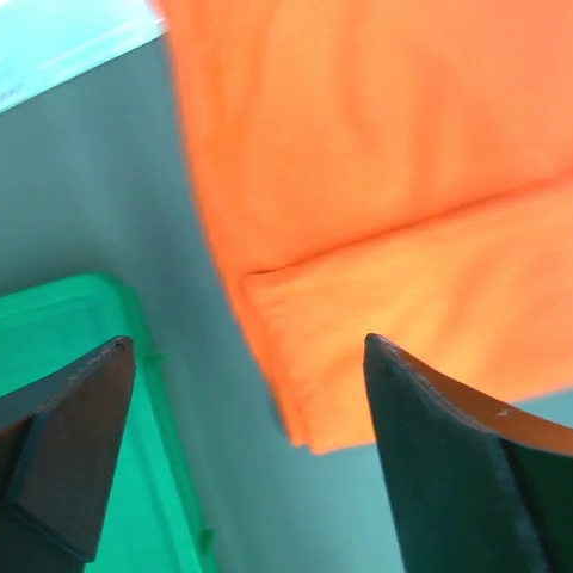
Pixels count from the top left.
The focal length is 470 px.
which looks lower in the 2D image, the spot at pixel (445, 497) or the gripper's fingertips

The spot at pixel (445, 497).

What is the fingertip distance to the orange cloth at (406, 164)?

Roughly 18.6 cm.

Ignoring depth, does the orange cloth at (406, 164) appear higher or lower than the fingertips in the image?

Higher.

